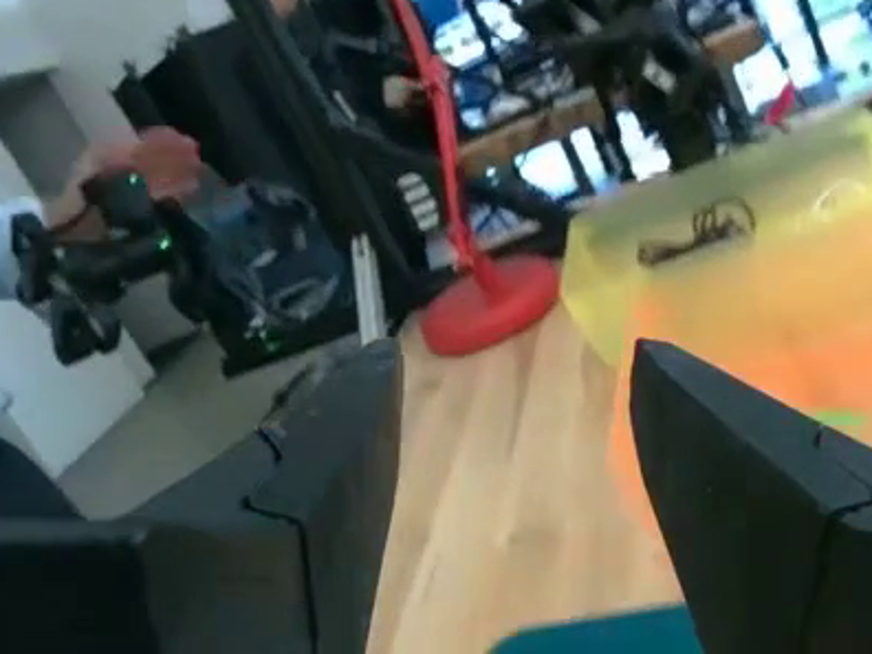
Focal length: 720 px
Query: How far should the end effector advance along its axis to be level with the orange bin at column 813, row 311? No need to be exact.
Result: Around 0.31m
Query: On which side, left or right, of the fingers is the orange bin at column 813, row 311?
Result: Right
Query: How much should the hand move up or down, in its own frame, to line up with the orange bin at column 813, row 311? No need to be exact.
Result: Down: 0.13m
